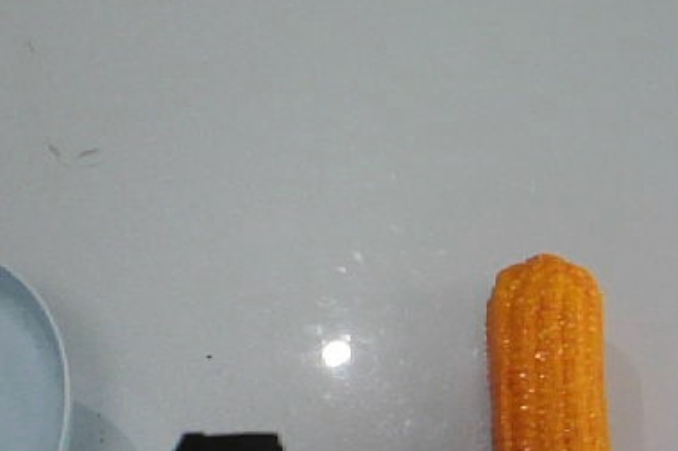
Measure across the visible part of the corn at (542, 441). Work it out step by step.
Actual span ≈ 4.1 cm
Edge pixels: (494, 444), (609, 438)
Apparent span = √((609 − 494)² + (444 − 438)²) = 115 px
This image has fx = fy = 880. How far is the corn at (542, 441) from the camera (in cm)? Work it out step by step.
Distance = focal length × actual span ÷ apparent span = 880 × 4.1 ÷ 115 = 31.4 cm
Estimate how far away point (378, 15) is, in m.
0.516
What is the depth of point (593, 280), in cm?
35.0
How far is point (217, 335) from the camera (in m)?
0.401
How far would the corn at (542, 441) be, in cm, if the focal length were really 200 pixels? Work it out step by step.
Distance = focal length × actual span ÷ apparent span = 200 × 4.1 ÷ 115 = 7.1 cm
